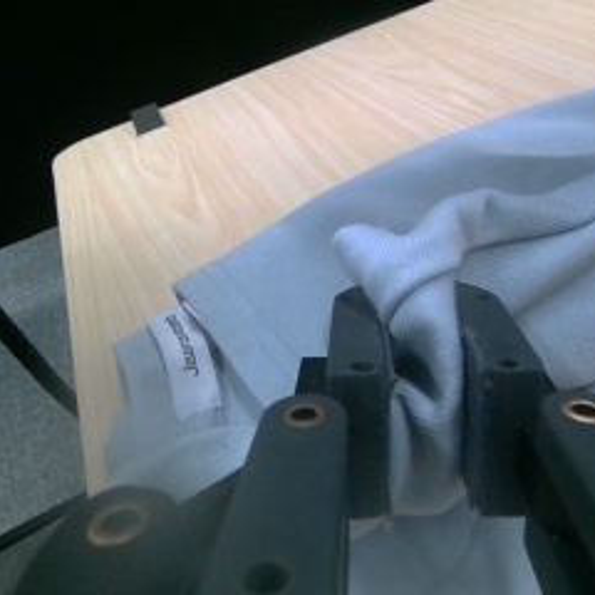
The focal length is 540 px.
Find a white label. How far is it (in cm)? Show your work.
Location: (177, 328)
Endpoints: (166, 367), (209, 354)
Size in pixels = sqrt((209 - 166)^2 + (367 - 354)^2) = 45 px
Physical size: about 1.4 cm
Distance from the camera = focal length * physical size / size in pixels = 540 * 1.4 / 45 = 16.8 cm
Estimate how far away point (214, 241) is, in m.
0.265
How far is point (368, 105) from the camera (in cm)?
33.8
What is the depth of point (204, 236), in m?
0.270
